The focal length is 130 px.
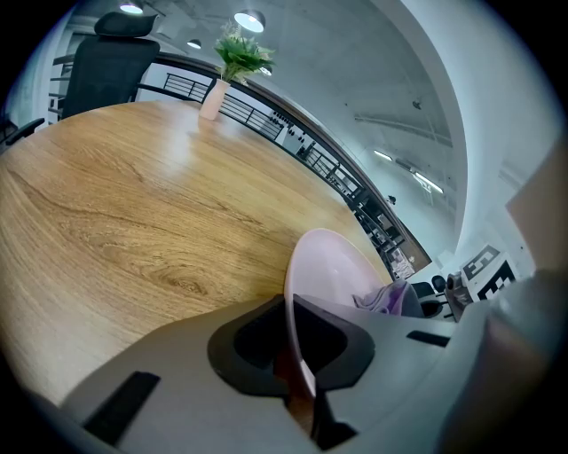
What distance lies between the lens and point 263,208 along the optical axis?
0.196 meters

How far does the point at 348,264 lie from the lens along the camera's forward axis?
20.6 cm

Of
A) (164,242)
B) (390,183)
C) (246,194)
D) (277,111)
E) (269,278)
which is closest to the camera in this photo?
(164,242)

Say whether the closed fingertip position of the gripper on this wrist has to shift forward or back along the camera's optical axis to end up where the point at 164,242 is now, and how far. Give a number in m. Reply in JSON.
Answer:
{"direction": "back", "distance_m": 0.024}

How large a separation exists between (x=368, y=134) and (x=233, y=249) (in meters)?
6.275

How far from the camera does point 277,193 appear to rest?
25.8 cm

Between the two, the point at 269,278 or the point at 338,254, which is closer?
the point at 269,278

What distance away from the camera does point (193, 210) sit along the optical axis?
0.395ft

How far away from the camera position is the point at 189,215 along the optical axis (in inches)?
4.50

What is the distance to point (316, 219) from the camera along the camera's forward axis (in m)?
0.297

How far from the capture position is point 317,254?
0.551 feet

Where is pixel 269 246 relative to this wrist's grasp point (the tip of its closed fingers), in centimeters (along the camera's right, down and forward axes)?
(-2.5, -3.3, 4.7)

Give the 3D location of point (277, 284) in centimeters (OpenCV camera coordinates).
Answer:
(-0.6, 5.5, 12.9)

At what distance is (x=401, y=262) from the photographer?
165.8 cm

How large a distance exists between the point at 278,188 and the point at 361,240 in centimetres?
36.8

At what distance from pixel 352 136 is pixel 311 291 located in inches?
242.78

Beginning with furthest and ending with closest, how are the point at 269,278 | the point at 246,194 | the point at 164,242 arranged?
the point at 246,194 → the point at 269,278 → the point at 164,242

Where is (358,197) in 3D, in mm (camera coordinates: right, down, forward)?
(628, -270, 1030)

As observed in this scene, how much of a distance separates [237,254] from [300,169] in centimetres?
55.0

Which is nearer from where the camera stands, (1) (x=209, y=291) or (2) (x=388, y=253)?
(1) (x=209, y=291)

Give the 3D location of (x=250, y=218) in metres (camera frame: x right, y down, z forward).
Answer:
(-0.042, -0.014, 0.167)

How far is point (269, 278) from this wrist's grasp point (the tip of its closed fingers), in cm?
2.9

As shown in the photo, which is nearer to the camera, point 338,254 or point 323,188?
point 338,254

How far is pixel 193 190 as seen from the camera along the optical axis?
0.136 metres

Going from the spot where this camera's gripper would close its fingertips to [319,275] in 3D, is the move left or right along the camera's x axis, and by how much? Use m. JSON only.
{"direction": "right", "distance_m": 0.036}

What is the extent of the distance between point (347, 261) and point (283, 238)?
117 mm

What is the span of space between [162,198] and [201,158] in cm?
11.4
